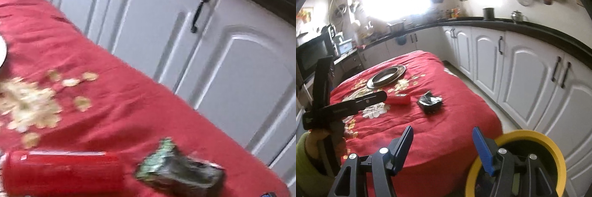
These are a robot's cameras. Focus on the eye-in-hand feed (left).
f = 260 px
- is the red can seen at (64, 172) thinner than 0.6 inches across
- No.
- Which is nearer to us in this shot, the crumpled dark wrapper seen at (183, 176) or the red can seen at (64, 172)?
- That's the red can.
- How far is the crumpled dark wrapper seen at (183, 176) located from the red can seen at (64, 172)? [inches]
- Somewhere around 4 inches.
